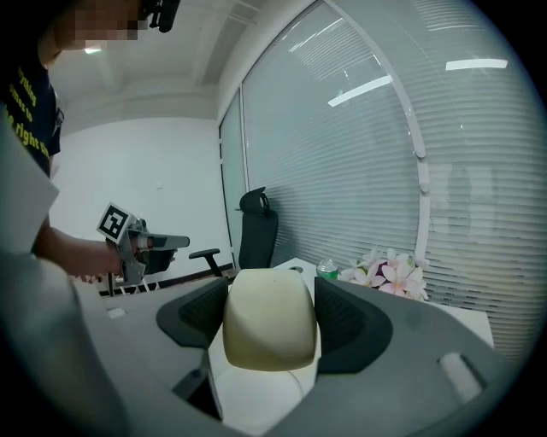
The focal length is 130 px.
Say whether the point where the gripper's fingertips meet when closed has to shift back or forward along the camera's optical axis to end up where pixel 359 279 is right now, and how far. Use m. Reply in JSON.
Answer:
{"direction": "forward", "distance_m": 0.096}

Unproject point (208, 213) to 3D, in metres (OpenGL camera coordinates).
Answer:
(-0.954, 0.045, -1.817)

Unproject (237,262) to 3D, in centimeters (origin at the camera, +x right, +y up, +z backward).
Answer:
(-56.5, -72.7, -195.0)

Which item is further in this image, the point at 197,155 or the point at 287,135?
the point at 197,155

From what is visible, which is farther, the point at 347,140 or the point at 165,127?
the point at 165,127

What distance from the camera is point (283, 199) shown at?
773 millimetres

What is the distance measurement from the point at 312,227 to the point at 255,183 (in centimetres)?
61.5

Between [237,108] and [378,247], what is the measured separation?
163.7 centimetres

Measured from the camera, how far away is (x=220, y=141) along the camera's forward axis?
1745 millimetres

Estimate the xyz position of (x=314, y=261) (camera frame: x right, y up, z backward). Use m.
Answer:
(0.217, -0.236, -0.642)

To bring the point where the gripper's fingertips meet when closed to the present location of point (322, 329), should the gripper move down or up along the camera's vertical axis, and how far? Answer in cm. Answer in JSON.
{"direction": "down", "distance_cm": 2.2}

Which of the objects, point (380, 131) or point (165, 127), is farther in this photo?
point (165, 127)

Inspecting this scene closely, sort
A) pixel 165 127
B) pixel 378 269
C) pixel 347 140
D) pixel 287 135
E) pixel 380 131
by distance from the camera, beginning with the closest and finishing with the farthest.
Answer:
pixel 378 269 < pixel 380 131 < pixel 347 140 < pixel 287 135 < pixel 165 127

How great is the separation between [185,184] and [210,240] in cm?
90.4

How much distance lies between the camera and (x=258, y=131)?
0.871 meters

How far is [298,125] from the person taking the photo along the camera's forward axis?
571 mm

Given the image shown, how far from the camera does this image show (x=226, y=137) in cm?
150.0

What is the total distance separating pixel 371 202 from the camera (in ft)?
1.252

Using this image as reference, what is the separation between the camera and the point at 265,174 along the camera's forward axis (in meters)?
0.884

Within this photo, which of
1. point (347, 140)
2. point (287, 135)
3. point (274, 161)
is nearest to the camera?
point (347, 140)

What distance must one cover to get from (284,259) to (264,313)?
2.748 feet

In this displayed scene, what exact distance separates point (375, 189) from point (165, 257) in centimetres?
62.4

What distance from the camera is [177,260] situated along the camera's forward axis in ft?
5.213

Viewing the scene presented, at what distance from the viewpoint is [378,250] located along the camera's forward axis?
377 mm

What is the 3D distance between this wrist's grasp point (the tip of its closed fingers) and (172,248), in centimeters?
23.4

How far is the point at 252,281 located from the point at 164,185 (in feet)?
6.834

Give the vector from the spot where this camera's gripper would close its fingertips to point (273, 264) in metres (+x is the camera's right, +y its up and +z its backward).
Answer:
(0.009, -0.326, -0.889)
